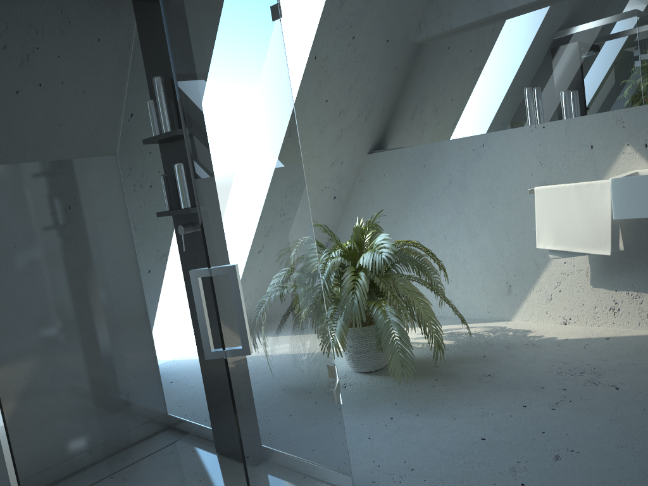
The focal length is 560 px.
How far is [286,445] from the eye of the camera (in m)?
1.18

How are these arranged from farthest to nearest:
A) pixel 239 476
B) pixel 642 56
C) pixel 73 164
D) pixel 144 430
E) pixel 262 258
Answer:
pixel 642 56 → pixel 144 430 → pixel 73 164 → pixel 239 476 → pixel 262 258

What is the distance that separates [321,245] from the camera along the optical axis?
3.10 metres

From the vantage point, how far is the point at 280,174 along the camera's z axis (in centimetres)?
148

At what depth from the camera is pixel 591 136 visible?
3.13 m

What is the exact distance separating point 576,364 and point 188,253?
77.7 inches

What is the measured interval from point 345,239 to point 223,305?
362 centimetres

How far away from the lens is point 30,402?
7.76 ft

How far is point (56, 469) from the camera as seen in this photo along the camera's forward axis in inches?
95.8

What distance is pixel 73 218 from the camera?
99.1 inches

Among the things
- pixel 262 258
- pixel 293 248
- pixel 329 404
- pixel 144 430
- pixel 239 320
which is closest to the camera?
pixel 239 320

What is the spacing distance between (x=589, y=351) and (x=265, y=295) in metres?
2.38

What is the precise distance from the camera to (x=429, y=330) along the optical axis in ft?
9.31

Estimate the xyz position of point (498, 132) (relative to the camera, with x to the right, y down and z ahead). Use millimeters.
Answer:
(1086, -686, 3484)

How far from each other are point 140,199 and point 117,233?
0.21 m

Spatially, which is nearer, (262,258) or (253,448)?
(253,448)

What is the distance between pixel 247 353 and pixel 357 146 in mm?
3291

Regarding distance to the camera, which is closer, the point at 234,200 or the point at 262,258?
the point at 234,200

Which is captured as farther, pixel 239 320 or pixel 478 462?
pixel 478 462

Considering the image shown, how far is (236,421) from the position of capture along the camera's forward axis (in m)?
0.92

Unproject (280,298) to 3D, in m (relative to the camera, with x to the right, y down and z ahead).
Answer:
(-0.10, 0.13, 1.30)

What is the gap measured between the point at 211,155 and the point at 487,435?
1.79m

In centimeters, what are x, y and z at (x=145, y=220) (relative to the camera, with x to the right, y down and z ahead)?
(-83, -10, 261)
